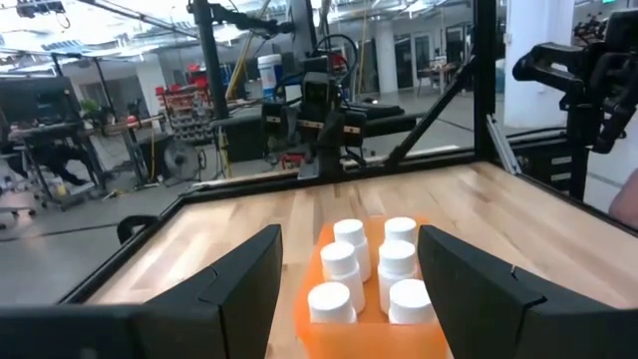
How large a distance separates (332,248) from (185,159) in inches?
137.02

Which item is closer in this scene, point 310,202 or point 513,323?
point 513,323

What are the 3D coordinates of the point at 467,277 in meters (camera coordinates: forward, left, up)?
(0.076, -0.034, -0.022)

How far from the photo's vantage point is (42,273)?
221.4cm

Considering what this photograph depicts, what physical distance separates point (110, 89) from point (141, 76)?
1.287 ft

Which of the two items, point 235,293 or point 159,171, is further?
point 159,171

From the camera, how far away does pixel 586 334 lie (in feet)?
0.150

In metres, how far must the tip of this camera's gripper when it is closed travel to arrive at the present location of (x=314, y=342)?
0.185

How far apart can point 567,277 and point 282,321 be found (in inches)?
12.17

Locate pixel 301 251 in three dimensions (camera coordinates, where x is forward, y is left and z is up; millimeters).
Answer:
(480, 30, -103)

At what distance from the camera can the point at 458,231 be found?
1.540 ft

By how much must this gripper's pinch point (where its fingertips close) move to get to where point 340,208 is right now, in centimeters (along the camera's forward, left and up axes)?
(49.8, -2.5, -3.0)

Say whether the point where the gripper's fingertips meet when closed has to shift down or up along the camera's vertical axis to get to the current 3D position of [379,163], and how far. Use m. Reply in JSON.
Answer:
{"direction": "up", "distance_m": 0.065}

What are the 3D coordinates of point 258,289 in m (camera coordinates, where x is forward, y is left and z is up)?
(0.079, 0.015, -0.026)

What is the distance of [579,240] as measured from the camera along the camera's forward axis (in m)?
0.403

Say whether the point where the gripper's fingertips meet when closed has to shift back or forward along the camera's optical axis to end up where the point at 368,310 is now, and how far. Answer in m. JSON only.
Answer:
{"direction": "forward", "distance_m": 0.235}

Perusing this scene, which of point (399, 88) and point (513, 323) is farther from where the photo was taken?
point (399, 88)

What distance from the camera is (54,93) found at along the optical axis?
347.1cm

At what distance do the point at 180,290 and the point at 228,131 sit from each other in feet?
3.552

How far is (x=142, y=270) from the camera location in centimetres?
50.1

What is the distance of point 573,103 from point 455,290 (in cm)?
86.9

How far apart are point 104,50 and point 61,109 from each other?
39.36 inches

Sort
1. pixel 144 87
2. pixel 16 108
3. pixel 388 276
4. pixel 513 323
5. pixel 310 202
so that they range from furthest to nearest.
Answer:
pixel 144 87 > pixel 16 108 > pixel 310 202 > pixel 388 276 > pixel 513 323

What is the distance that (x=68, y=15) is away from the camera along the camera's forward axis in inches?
150.61

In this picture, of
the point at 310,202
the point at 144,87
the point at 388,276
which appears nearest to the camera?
the point at 388,276

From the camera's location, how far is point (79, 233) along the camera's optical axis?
9.120 feet

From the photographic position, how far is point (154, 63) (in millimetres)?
4067
